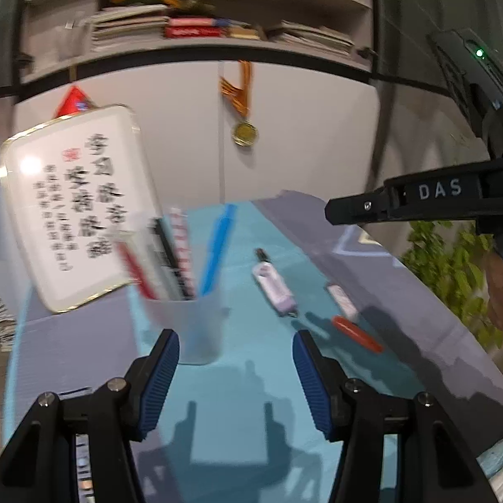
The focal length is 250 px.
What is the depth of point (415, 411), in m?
0.057
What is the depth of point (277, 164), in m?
0.679
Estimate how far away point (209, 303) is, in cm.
19.2
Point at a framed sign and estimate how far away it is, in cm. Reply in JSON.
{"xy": [76, 203], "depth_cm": 26.1}
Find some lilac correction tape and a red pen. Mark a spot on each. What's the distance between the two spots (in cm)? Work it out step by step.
Lilac correction tape: pixel (275, 286), depth ≈ 29.5 cm
Red pen: pixel (134, 266), depth ≈ 16.8 cm
Offset in the image plane ≈ 11.8 cm
Depth offset = 29.5 - 16.8 = 12.7 cm
Distance = √(offset in the image plane² + depth offset²) = √(11.8² + 12.7²) = 17.3 cm
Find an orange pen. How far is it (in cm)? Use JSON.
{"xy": [356, 336], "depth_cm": 25.0}
